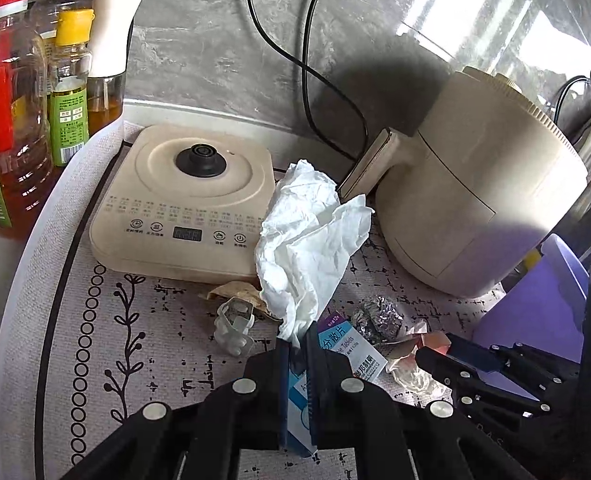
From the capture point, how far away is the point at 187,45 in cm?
27.5

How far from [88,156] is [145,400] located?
244mm

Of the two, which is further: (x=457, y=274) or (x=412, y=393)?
(x=457, y=274)

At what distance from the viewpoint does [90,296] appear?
180mm

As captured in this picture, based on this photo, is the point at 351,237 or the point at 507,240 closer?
the point at 351,237

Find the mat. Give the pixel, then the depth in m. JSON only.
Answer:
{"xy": [145, 379], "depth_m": 0.160}

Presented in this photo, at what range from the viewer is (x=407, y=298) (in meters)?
0.314

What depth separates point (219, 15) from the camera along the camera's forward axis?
25.5 centimetres

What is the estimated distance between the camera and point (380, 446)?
51mm

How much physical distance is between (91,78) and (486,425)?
0.414 meters

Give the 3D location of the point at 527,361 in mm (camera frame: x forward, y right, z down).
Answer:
(146, 170, 85)

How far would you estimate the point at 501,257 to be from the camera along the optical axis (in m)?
0.286

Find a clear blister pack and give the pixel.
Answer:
(234, 327)

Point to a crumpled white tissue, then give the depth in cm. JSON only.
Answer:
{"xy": [309, 248], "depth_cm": 12.6}

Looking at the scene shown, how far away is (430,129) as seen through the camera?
30.9cm

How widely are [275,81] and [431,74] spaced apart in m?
0.230

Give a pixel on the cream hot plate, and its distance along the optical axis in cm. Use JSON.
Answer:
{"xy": [181, 200], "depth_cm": 25.0}

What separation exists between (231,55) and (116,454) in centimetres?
37.8

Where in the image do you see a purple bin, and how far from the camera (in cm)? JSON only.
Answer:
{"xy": [534, 313], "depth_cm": 20.8}

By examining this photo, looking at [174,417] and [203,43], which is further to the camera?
[203,43]

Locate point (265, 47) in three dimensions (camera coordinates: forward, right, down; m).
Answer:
(0.298, -0.036, -0.238)

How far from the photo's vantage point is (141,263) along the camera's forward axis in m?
0.193

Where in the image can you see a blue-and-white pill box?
[351,351]
